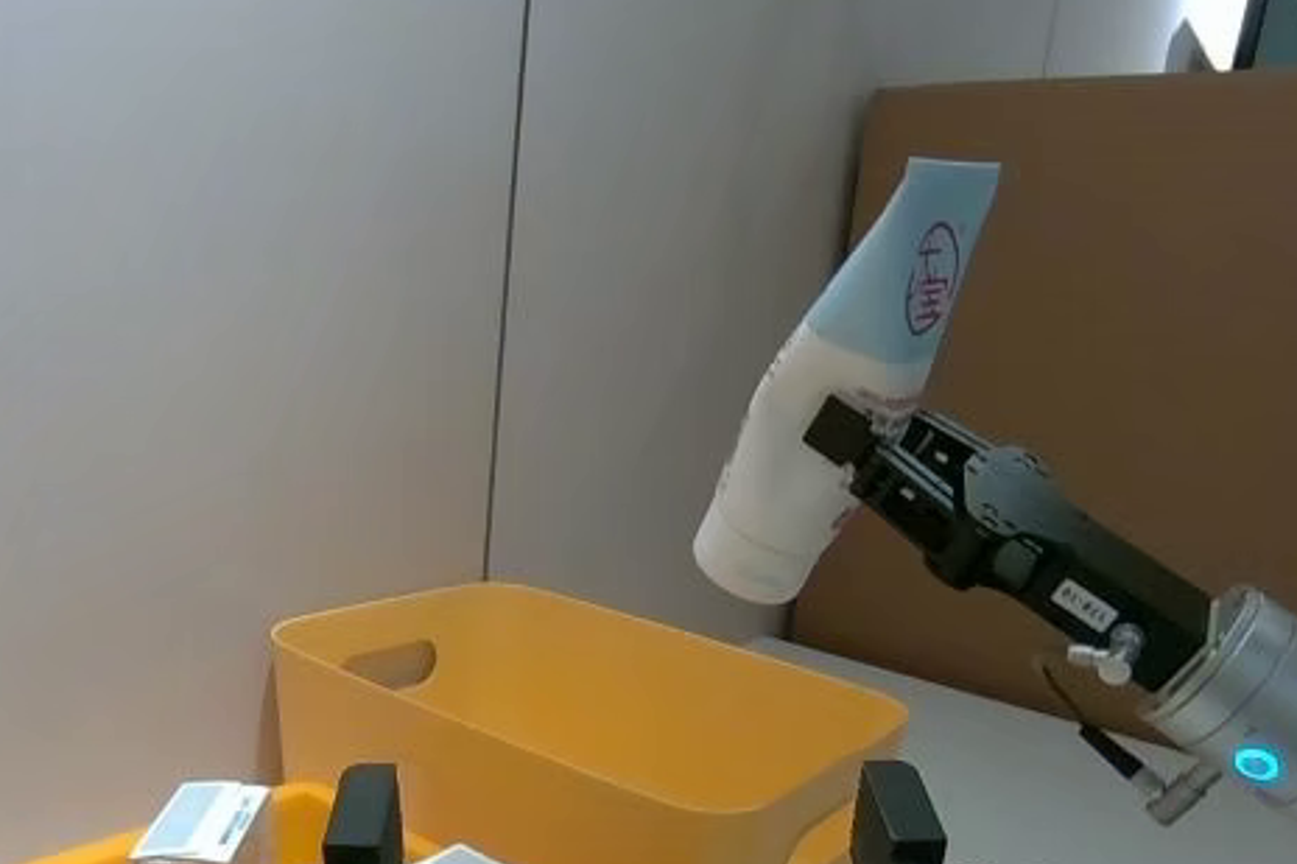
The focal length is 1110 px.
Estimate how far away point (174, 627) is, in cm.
53.7
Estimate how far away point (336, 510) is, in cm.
60.6
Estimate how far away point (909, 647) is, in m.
0.99
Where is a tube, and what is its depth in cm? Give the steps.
Location: (865, 342)
Opposite edges: (720, 586), (980, 162)
Size in the image = √((980 − 720)² + (586 − 162)²) = 497 px
Actual size ≈ 18.0 cm
Depth = focal length × actual size ÷ size in the image = 1110 × 18.0 ÷ 497 = 40.2 cm
